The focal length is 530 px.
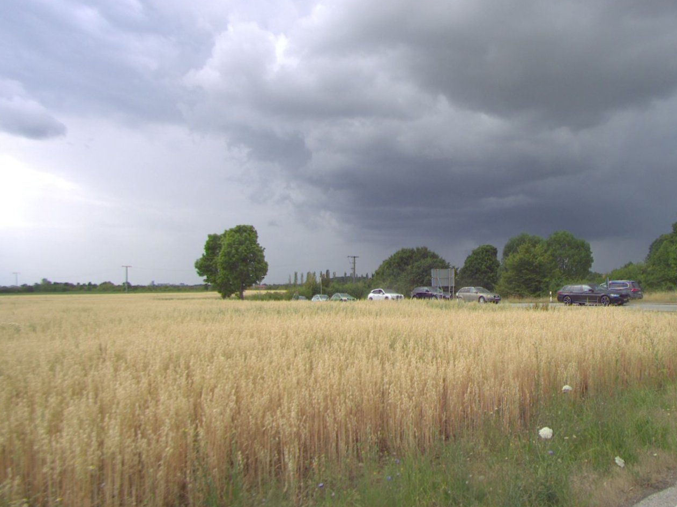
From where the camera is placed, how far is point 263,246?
5851cm

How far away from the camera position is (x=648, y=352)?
7469 mm

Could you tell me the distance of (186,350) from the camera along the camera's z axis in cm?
502

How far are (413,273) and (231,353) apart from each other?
68360 millimetres

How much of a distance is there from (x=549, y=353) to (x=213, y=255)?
57737mm

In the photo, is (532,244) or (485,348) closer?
(485,348)

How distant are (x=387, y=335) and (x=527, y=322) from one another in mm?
3571

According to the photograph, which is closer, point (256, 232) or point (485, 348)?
point (485, 348)

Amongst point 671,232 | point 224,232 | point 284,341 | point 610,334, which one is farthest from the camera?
point 671,232

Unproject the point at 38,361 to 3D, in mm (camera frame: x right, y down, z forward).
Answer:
(-2273, 802, 4291)

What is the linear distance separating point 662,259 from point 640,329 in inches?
2130

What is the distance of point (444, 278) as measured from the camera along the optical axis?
130 feet

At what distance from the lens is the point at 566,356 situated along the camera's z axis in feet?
20.6

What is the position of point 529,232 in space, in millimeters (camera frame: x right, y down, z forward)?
(25680, -2725, 69583)

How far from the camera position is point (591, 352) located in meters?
7.03

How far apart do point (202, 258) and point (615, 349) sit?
190 ft

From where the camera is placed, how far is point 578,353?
6.69 meters

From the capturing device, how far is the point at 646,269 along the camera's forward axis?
5401 cm

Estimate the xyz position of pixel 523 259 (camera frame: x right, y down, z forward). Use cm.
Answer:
(2009, 62, 5616)

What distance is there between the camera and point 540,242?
209 feet

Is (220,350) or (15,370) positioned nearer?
(15,370)

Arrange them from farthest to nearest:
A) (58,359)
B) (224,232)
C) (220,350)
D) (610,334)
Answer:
1. (224,232)
2. (610,334)
3. (220,350)
4. (58,359)

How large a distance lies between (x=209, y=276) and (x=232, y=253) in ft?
21.6
